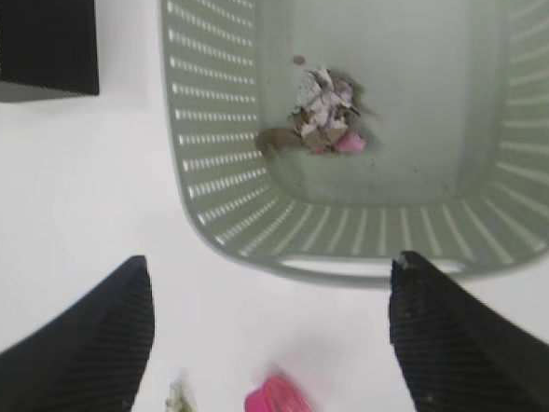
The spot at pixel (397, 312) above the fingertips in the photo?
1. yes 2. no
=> 2
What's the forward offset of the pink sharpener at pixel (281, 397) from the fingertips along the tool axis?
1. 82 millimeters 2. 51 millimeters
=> 1
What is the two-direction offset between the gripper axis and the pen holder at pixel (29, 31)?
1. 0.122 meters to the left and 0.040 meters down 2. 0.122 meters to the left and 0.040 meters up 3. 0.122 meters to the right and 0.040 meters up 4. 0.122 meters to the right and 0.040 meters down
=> 2
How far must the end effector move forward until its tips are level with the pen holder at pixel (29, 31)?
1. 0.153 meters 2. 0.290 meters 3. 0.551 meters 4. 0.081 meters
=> 1
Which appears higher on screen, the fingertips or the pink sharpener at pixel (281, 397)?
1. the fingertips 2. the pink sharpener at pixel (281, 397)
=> 1
